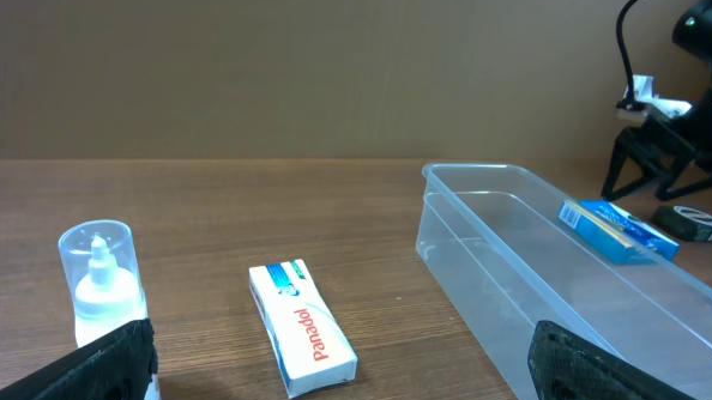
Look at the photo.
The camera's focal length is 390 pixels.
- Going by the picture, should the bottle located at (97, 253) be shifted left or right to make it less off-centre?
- right
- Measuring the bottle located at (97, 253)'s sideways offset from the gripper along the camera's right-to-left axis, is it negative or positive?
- positive
